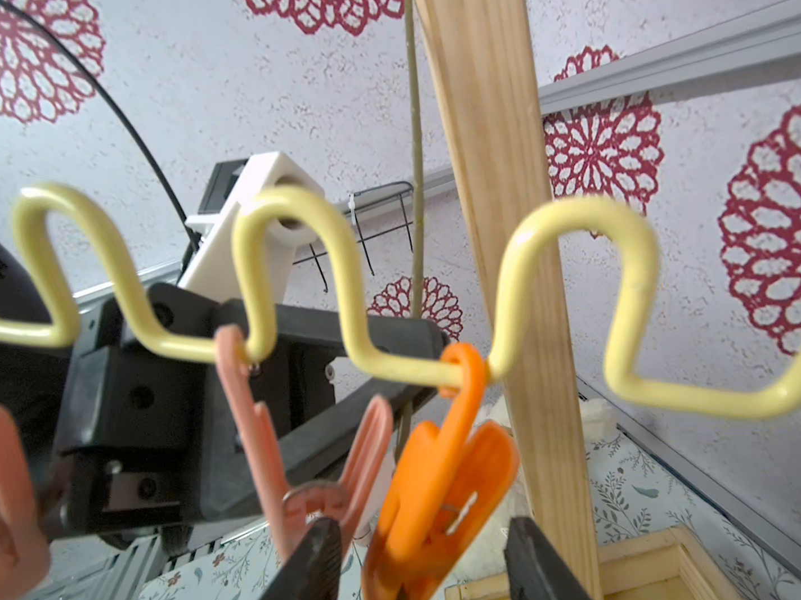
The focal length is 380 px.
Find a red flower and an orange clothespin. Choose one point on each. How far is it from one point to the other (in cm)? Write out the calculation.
Red flower: at (1, 66), depth ≈ 39.9 cm
Orange clothespin: at (433, 492), depth ≈ 8.1 cm
Gap in the image plane ≈ 53.5 cm
Depth gap = 39.9 - 8.1 = 31.8 cm
Straight-line distance = √(gap in the image plane² + depth gap²) = √(53.5² + 31.8²) = 62.2 cm
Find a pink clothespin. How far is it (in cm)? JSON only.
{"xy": [335, 499], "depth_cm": 10.0}
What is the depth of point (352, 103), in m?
0.499
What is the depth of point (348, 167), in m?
0.524
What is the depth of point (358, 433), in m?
0.102
